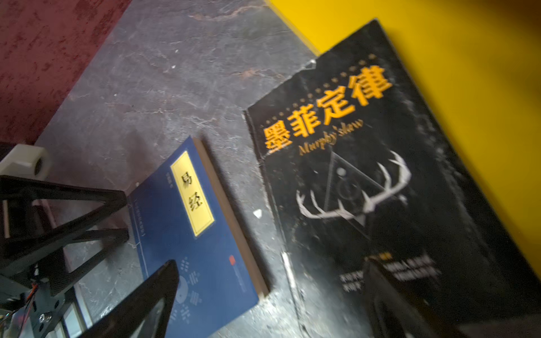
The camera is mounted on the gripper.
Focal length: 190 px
### teleop check: sideways distance from claw to the yellow label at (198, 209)?
A: 7.4 centimeters to the left
B: 7.4 centimeters to the right
A

### Can you see if the book at (184, 224) is left of the fingertips?
A: Yes
B: No
A

### how far till the fingertips are even with the yellow label
A: 5.0 centimeters
B: 10.5 centimeters
C: 22.0 centimeters
B

### Is the book at (184, 224) still farther away than 20 centimeters along the line the tool tip is pointing?
A: No
B: Yes
A

